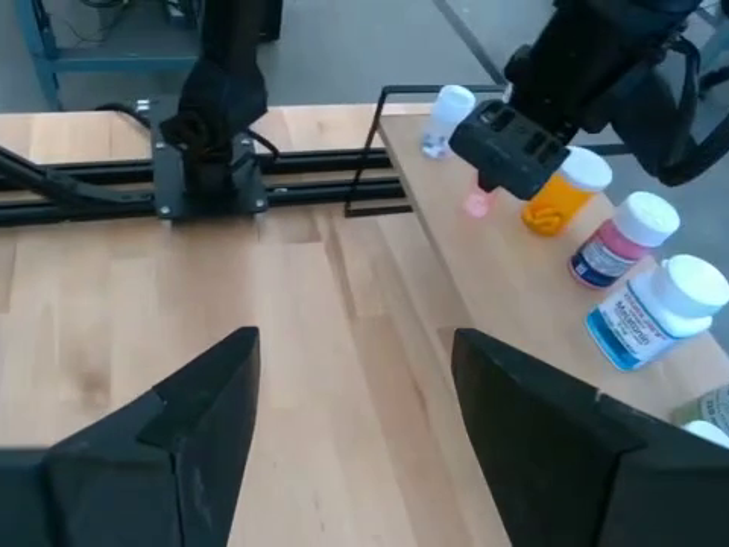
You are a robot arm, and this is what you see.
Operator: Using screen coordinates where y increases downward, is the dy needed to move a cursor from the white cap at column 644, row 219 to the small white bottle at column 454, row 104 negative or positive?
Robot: negative
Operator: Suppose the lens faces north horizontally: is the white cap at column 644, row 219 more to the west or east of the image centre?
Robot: east
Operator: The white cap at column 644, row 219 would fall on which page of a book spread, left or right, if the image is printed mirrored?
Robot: left
